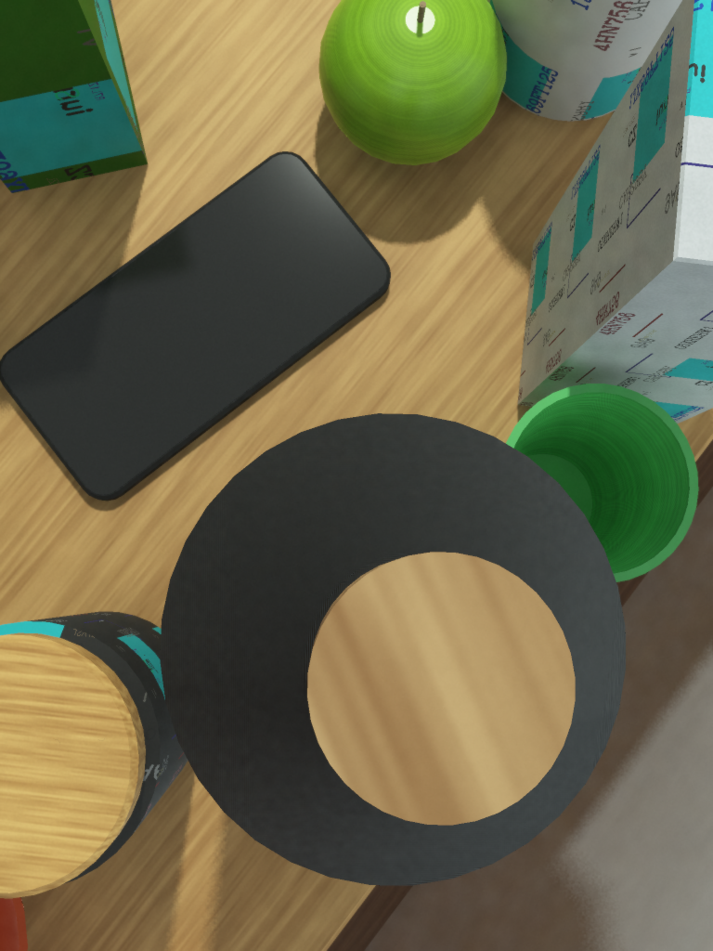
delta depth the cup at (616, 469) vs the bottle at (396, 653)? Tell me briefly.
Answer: Just about 28.2 cm.
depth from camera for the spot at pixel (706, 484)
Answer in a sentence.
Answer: Its depth is about 130.1 cm.
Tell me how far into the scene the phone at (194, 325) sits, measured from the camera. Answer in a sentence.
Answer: I'd say 42.5 cm.
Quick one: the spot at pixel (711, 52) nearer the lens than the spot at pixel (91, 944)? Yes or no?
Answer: yes
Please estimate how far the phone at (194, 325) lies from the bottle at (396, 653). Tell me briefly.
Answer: Close to 33.0 cm.
